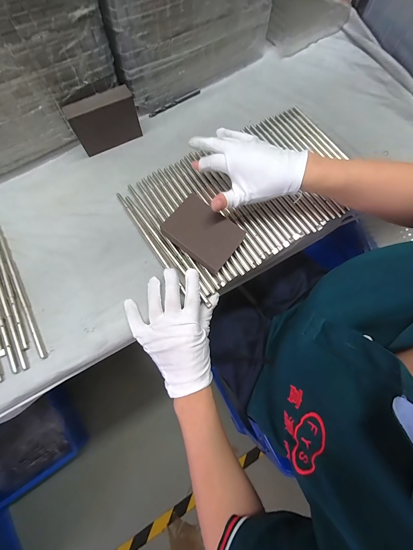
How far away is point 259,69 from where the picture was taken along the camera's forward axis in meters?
0.443

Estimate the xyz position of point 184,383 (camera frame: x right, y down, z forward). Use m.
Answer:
(-0.027, 0.134, 0.294)

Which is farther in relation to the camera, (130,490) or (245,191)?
(130,490)

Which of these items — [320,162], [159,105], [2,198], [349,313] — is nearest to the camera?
[349,313]

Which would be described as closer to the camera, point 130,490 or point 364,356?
point 364,356

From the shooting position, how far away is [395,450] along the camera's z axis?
14.4 centimetres

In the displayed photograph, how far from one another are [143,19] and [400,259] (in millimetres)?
428

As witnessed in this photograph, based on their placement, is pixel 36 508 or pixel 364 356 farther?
pixel 36 508

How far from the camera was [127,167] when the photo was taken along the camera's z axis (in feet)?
1.252

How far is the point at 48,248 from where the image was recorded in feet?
1.129

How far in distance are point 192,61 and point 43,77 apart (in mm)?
226

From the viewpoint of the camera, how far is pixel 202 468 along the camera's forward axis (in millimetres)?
263

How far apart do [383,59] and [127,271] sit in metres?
0.595

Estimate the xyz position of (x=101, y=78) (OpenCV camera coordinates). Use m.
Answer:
(-0.152, -0.284, 0.343)

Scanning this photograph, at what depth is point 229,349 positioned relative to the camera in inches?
17.35

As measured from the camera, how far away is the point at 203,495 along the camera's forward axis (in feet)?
0.846

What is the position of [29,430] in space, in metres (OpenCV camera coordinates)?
(-0.597, 0.526, 0.798)

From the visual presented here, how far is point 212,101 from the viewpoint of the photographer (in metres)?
0.417

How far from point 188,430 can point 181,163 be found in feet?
1.254

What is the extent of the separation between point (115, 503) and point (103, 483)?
85 millimetres

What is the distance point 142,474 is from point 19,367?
0.867m

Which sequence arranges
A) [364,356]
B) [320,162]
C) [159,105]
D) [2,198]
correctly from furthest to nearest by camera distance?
1. [159,105]
2. [2,198]
3. [320,162]
4. [364,356]

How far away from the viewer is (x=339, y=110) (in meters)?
0.424
